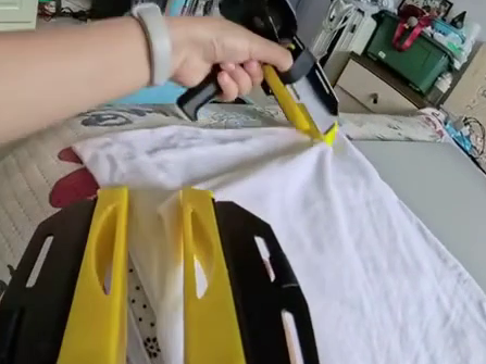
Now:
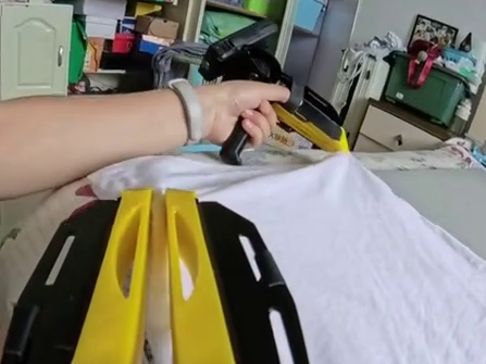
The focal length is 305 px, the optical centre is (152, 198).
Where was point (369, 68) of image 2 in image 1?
[355, 23]
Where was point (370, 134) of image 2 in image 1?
[346, 87]
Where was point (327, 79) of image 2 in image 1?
[311, 26]
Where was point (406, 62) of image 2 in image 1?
[394, 24]
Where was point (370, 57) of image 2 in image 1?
[358, 11]
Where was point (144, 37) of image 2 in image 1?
out of view
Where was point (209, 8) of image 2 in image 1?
out of view
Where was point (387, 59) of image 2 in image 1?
[375, 16]
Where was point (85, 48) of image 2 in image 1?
out of view
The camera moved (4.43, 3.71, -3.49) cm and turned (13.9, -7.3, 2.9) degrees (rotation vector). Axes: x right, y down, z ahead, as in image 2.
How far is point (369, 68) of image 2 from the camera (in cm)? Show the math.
Same point in image 1: (355, 23)
Lens distortion: too large to triangulate
Depth by eye ≈ 191.1 cm
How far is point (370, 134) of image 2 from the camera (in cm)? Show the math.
Same point in image 1: (346, 87)
Lens distortion: too large to triangulate
Depth by eye ≈ 193.4 cm
